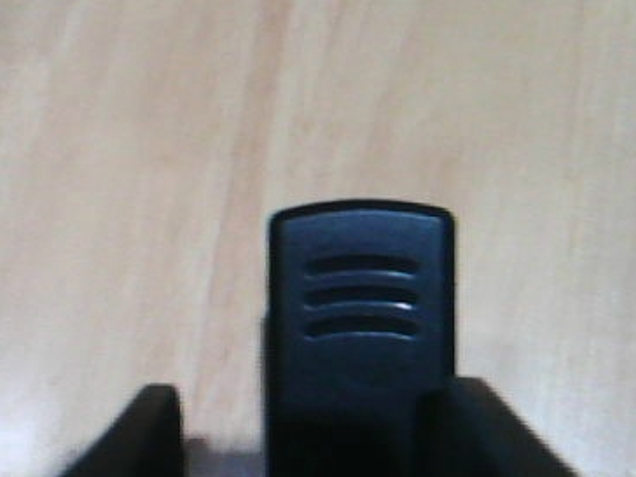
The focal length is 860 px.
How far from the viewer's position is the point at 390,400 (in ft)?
0.469

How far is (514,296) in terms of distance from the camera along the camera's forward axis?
228mm

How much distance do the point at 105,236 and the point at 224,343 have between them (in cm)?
4.8

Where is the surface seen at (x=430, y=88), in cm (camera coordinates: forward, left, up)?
(25.3, -3.3, 4.4)

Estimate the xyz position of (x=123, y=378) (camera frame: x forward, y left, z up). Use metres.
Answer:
(0.232, 0.052, -0.038)

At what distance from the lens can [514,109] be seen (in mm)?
248

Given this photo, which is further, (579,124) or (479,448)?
(579,124)

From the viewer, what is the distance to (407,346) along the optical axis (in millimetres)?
143

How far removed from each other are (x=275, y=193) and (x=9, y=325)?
82 millimetres

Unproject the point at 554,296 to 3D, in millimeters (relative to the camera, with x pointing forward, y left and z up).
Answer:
(226, -62, -15)

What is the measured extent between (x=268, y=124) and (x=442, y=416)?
0.149m

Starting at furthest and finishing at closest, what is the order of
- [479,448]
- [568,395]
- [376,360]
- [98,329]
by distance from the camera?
1. [98,329]
2. [568,395]
3. [376,360]
4. [479,448]

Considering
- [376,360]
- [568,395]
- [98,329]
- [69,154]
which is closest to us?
[376,360]

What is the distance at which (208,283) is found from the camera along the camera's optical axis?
0.239 meters

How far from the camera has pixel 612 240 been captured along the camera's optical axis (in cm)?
23.0

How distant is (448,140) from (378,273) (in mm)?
112

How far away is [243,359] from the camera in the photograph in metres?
0.230

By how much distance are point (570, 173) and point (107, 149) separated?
0.134 metres

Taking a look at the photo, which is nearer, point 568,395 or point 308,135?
point 568,395

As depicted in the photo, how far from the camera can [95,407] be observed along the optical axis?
0.753 feet

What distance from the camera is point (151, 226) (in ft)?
0.810

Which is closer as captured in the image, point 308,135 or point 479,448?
point 479,448

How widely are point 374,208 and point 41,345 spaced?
13.1 cm
